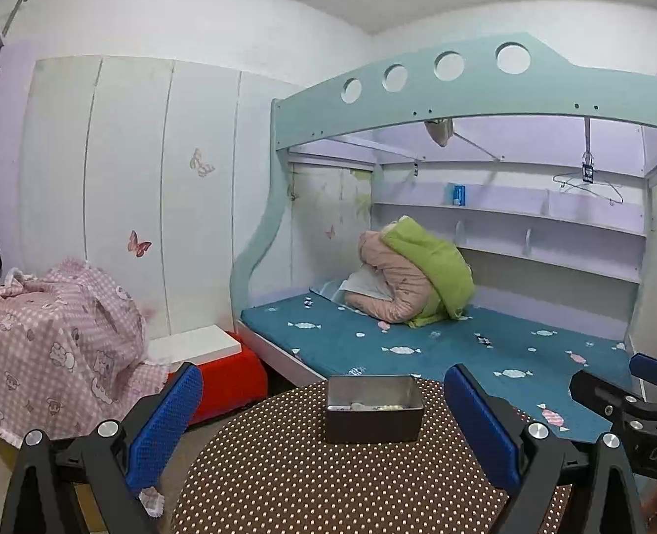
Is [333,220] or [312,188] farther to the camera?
[333,220]

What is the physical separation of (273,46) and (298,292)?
5.320 feet

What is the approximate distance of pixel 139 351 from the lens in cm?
103.1

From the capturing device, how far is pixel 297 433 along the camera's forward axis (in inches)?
16.49

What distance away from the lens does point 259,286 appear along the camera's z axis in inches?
68.75

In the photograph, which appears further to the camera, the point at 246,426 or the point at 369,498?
the point at 246,426

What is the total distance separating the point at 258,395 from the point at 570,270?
1.839 metres

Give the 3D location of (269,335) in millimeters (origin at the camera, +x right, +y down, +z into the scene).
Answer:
(-286, 331, 1424)

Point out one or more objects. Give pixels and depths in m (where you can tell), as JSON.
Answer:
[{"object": "red box", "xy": [225, 383], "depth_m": 1.285}, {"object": "small metal tin", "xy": [374, 415], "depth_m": 0.383}, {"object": "teal mattress", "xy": [447, 343], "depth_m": 1.317}, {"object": "pink checked cloth", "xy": [42, 343]}, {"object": "brown polka-dot cloth", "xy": [348, 501], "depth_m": 0.289}]

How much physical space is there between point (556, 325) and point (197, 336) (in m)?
2.015

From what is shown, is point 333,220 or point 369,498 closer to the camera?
point 369,498

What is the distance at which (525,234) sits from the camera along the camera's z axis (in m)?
1.466

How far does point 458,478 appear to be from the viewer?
12.13 inches

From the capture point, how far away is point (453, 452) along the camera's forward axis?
36.0 cm

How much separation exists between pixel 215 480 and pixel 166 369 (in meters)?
0.986

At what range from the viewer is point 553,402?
0.771 m

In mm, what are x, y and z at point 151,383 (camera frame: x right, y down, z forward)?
(-733, 473, 1030)

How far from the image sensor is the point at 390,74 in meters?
1.040
